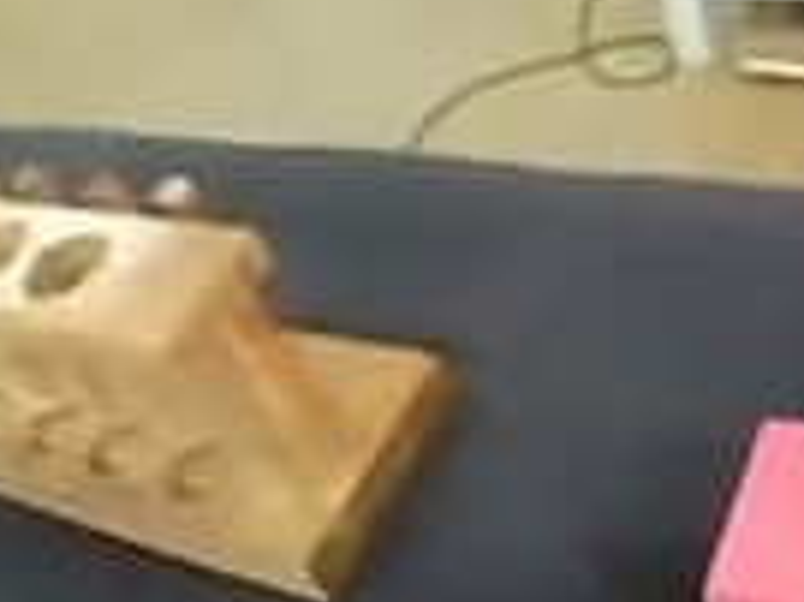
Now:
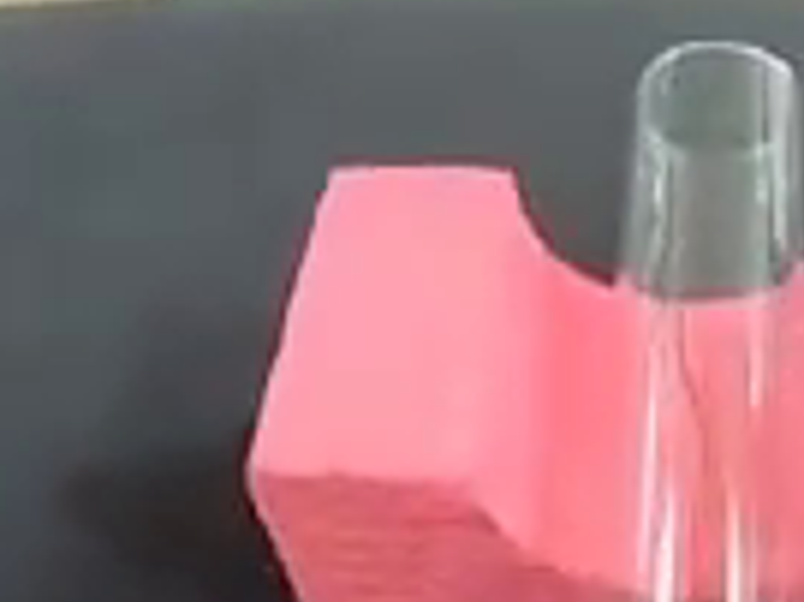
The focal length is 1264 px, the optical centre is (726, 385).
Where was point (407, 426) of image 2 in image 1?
[789, 572]
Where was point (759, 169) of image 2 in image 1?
out of view
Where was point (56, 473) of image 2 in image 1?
[585, 542]
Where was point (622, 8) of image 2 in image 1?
out of view
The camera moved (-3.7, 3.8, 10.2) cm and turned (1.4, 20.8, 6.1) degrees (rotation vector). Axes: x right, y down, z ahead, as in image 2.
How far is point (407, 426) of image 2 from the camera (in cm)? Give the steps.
Same point in image 1: (789, 572)
Lens distortion: small
Without the rotation = (789, 572) rotated by (-1.4, -20.8, -6.1) degrees = (340, 631)
Disparity in y = 631 − 426 = 205 px
Pixels from centre = 631 − 385 = 246 px
Depth = (focal length × move down − pixels from centre × move ahead) ÷ disparity = (1264 × 3.8 − 246 × 10.2) ÷ 205 = (4803.2 − 2509.2) ÷ 205 = 2294 ÷ 205 = 11.2 cm
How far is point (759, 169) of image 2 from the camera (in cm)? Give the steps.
Same point in image 1: out of view, so can't triangulate
Depth ≈ 13.0 cm
